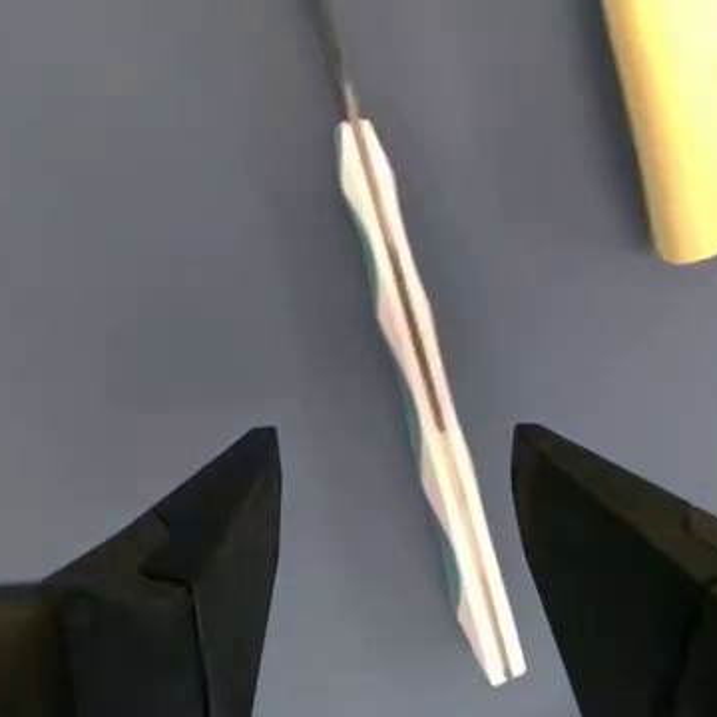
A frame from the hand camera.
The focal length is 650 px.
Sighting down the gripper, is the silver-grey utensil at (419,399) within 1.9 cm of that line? Yes.
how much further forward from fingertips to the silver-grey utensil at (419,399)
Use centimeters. It's 2.2 cm.
